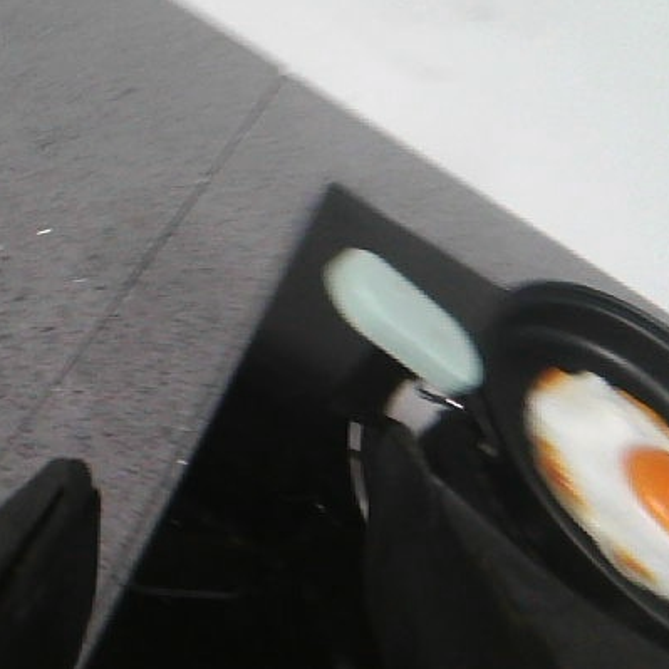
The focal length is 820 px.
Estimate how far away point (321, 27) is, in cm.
55.5
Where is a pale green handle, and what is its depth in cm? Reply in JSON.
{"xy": [373, 295], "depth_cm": 25.2}
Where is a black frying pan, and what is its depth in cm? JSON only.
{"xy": [570, 327], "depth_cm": 37.9}
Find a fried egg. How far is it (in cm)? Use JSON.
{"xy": [614, 463], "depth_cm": 32.8}
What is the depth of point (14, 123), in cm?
41.0
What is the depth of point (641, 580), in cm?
29.1
